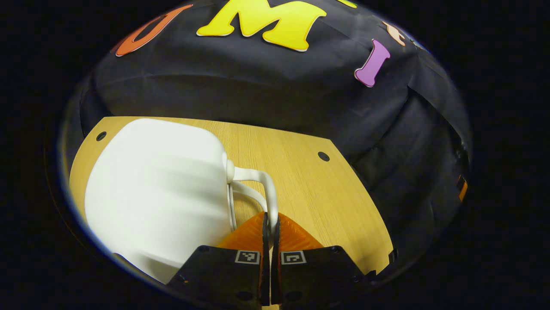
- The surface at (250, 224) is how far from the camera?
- 112 mm.
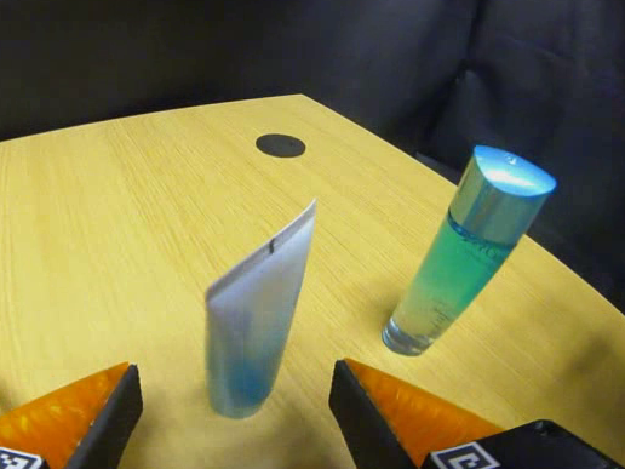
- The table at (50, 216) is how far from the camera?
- 235 mm.
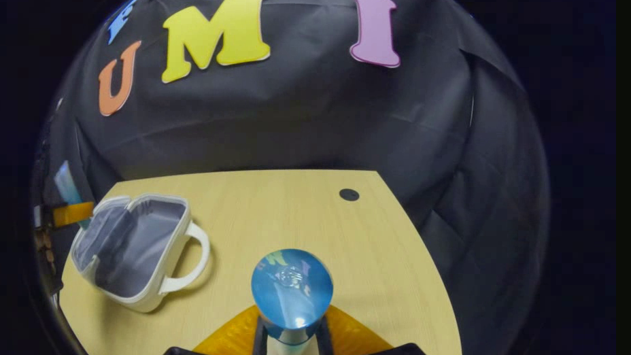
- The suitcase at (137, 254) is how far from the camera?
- 345 mm.
